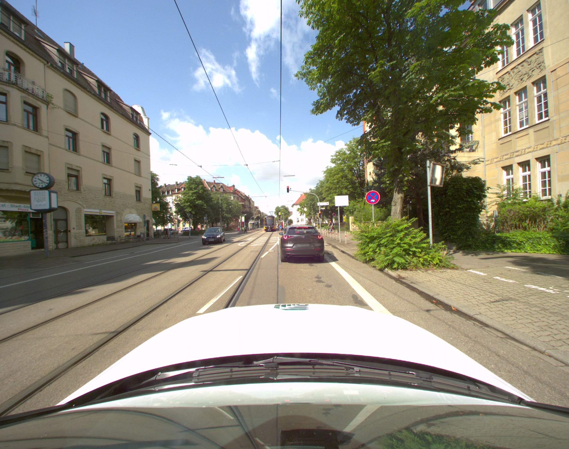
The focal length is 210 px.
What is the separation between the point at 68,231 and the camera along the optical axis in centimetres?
1854

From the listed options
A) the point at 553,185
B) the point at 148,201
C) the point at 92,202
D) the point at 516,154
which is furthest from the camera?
the point at 148,201

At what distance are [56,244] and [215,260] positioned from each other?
18242 mm

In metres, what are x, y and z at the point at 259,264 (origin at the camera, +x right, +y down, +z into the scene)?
(-1.10, 1.56, 8.08)

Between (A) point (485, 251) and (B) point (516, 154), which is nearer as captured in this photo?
(A) point (485, 251)

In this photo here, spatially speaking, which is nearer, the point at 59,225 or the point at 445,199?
the point at 445,199

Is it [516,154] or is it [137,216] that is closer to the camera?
[516,154]

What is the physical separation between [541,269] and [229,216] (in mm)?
64909

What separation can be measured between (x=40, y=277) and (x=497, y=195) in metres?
23.6

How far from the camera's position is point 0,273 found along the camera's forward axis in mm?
9326

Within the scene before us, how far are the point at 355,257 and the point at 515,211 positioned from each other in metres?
9.01

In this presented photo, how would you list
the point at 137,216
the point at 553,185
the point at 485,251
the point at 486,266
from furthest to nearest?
the point at 137,216
the point at 553,185
the point at 485,251
the point at 486,266

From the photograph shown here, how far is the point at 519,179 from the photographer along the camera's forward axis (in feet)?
47.4

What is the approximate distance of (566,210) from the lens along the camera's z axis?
1002 centimetres

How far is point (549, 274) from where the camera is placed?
199 inches

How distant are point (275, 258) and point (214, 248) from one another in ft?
23.8

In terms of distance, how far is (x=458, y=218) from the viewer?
9033 millimetres

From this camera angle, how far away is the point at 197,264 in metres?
8.65

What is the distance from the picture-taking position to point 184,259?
1032 centimetres

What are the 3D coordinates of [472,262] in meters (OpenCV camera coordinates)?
(5.83, 1.24, 6.76)

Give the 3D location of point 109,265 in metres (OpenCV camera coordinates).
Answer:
(-8.45, 1.98, 10.07)

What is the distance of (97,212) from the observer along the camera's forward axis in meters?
21.4

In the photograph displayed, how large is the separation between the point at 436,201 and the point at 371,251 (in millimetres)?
4496
